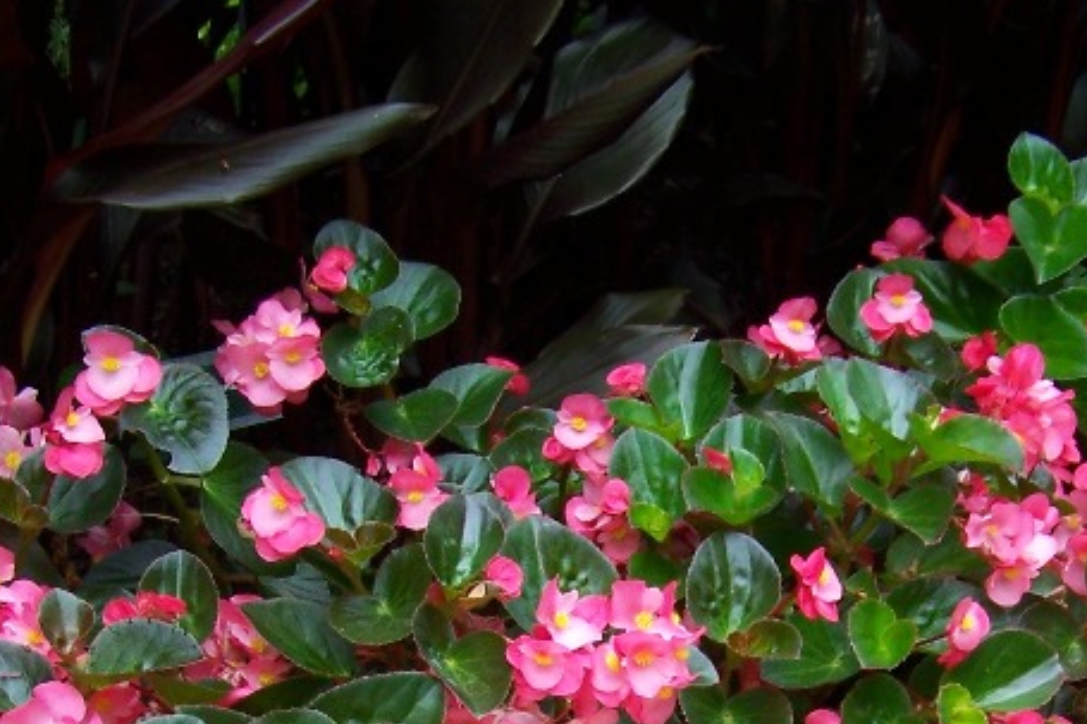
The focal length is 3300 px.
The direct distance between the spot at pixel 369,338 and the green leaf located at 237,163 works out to 15 cm.
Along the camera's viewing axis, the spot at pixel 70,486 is 177 cm out.
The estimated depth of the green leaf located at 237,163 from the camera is 175 cm.
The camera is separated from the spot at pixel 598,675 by 168 cm.
